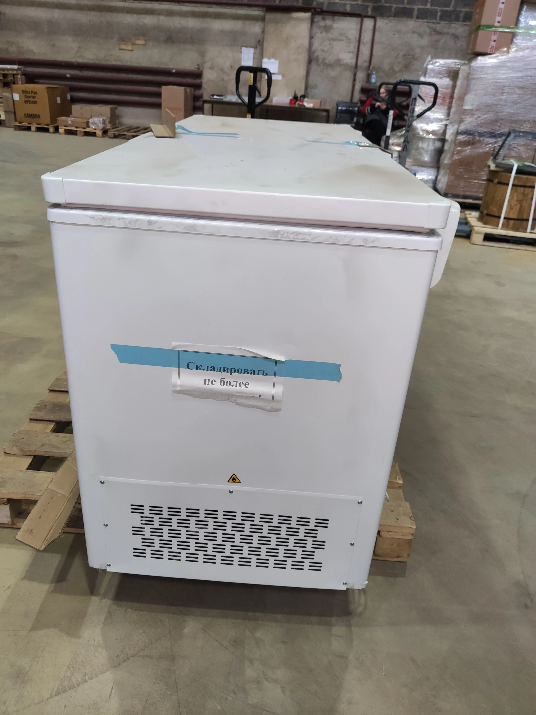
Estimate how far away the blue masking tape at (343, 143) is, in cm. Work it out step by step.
Edge pixels: (306, 140), (379, 146)
True size ~ 20.8 cm
Apparent size = sqrt((379 - 306)**2 + (146 - 140)**2) = 73 px
Focal length ~ 540 px
Depth = focal length * true size / apparent size = 540 * 20.8 / 73 = 153.9 cm
